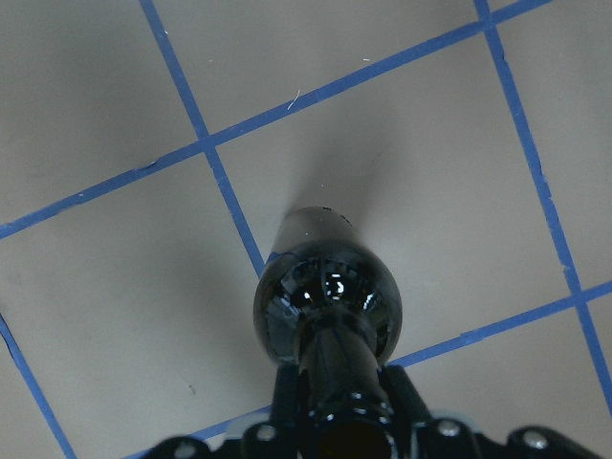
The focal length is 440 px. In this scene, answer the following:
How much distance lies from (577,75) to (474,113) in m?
0.083

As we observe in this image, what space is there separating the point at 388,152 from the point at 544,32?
14.9 centimetres

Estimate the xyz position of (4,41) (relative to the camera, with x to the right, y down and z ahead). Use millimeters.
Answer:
(-251, -151, 357)

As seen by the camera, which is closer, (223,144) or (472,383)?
(223,144)

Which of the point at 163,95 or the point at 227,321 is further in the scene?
the point at 227,321

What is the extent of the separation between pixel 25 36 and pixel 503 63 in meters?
0.383

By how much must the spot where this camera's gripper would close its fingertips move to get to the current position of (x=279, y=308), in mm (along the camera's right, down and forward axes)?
(-25, -23, 43)

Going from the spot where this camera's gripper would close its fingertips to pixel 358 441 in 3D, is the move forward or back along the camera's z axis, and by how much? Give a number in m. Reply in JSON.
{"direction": "back", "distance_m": 0.042}

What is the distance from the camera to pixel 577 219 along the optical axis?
0.360 meters

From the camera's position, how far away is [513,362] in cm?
38.1

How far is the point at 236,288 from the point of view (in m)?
0.382

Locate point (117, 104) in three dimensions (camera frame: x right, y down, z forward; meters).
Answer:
(-0.159, -0.100, 0.361)

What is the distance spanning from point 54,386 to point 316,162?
0.315m

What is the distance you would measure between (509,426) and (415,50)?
1.092ft

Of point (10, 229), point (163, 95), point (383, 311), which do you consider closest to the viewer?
point (383, 311)

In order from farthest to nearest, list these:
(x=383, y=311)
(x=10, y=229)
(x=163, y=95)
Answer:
(x=10, y=229) > (x=163, y=95) > (x=383, y=311)

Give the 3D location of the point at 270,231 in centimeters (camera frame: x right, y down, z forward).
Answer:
(-3.5, 0.4, 37.2)

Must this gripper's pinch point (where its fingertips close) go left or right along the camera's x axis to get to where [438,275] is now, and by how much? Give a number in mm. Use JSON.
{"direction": "right", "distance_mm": 96}

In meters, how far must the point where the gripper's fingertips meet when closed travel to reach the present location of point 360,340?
0.020

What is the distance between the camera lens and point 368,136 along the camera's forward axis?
1.170ft

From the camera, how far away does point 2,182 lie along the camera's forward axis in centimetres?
37.6

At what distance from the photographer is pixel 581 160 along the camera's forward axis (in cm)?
35.2

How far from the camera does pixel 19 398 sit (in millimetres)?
407

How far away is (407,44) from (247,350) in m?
0.288

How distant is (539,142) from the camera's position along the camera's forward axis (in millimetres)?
352

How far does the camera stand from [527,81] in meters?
0.345
